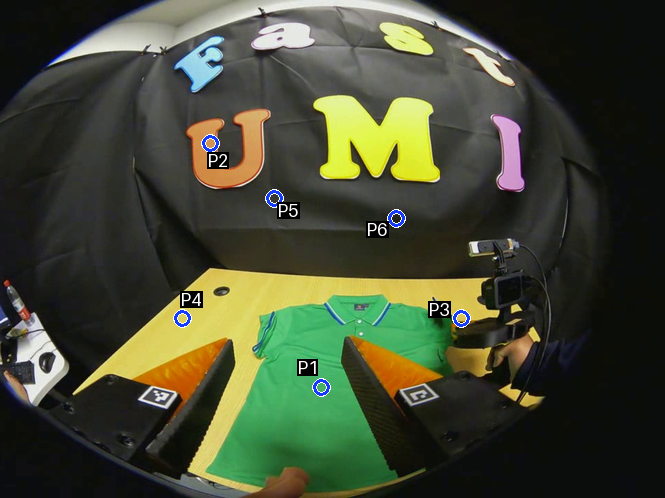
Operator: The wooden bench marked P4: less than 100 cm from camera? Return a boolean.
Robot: true
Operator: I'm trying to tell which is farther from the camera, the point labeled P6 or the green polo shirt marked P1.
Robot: the point labeled P6
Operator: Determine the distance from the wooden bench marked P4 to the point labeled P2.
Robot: 61.4 cm
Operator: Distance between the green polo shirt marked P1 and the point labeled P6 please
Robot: 50.9 cm
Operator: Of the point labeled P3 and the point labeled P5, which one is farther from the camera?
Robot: the point labeled P5
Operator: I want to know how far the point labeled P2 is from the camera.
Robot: 55.6 cm
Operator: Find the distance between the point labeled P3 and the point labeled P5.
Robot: 64.4 cm
